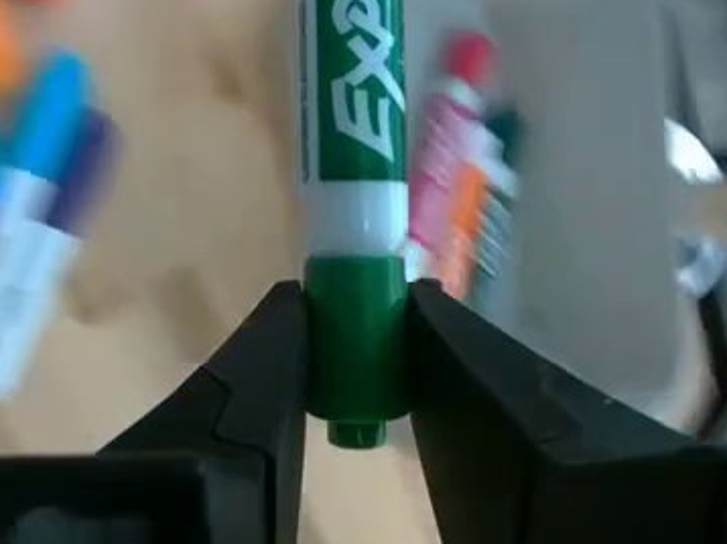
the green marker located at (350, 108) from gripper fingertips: 3.6 centimeters.
